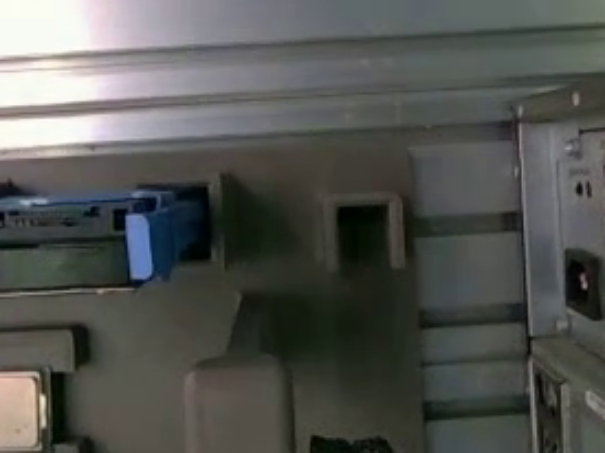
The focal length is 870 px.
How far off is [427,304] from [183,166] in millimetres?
122

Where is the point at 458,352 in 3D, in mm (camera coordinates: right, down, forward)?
(68, 54, 386)

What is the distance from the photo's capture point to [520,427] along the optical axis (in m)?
0.39

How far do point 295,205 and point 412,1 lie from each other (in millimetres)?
103

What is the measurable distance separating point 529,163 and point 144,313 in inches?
6.91

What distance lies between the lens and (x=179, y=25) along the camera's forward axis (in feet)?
1.23

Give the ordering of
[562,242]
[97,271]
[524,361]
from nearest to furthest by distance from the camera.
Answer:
[97,271] < [562,242] < [524,361]

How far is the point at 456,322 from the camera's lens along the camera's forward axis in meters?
0.39

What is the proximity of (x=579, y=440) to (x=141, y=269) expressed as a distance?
184 millimetres

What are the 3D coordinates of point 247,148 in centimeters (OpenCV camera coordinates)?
(-2.4, -3.4, 37.3)

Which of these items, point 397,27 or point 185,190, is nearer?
point 185,190

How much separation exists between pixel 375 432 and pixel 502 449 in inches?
2.26

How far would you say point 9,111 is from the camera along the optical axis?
37.6 cm

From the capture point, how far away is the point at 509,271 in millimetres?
383

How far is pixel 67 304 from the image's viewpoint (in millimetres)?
374

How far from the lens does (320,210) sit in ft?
1.22

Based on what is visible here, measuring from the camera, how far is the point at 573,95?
0.966 ft

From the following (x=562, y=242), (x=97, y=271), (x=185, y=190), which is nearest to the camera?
(x=97, y=271)

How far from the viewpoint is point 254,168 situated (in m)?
0.37

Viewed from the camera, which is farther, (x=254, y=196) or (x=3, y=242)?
(x=254, y=196)

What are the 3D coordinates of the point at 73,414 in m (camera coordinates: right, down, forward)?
(-0.097, 0.079, 0.378)

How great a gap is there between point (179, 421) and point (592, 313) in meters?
0.17

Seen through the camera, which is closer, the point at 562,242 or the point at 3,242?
the point at 3,242
